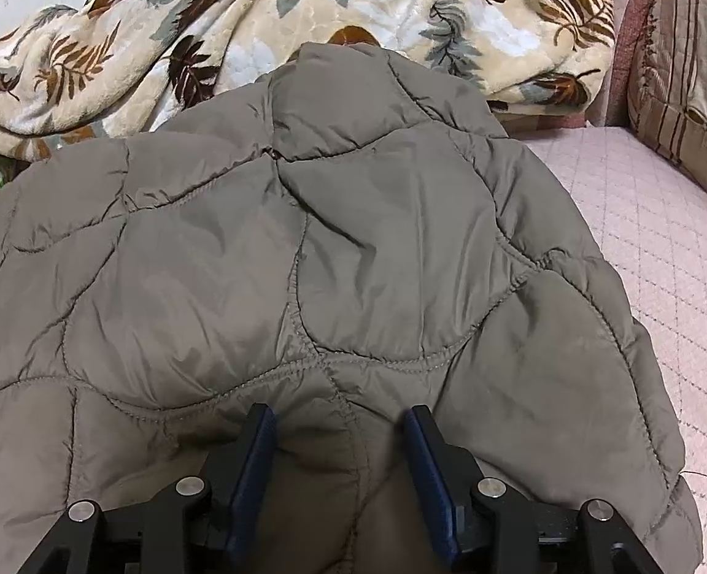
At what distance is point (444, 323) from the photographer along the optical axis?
123mm

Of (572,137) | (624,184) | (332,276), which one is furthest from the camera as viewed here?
(572,137)

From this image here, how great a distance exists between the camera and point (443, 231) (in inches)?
5.27

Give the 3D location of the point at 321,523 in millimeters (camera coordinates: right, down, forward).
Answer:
(-9, 67, 92)

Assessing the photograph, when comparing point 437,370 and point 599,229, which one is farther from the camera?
point 599,229

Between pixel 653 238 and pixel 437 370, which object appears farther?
pixel 653 238

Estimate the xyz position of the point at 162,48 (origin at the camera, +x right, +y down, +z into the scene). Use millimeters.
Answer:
(-196, -258, 302)

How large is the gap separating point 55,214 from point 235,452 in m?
0.160

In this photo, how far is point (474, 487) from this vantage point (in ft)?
0.231

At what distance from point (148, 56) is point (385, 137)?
32.5cm

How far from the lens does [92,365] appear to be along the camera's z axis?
107mm

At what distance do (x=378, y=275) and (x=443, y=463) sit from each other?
0.066 m

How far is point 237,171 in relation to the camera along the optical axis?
15.5 cm

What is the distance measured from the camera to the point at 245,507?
66mm

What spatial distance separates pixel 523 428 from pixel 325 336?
69mm

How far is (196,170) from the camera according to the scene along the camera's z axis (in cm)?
15.9

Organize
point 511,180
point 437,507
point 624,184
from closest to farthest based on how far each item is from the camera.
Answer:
point 437,507 → point 511,180 → point 624,184

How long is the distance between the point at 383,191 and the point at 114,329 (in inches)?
4.42

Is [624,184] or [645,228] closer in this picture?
[645,228]

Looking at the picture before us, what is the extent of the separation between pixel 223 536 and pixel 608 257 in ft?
0.927

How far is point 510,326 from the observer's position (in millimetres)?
119

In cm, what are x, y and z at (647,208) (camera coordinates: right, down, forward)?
(27.7, -8.0, 27.0)

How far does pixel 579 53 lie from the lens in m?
0.306
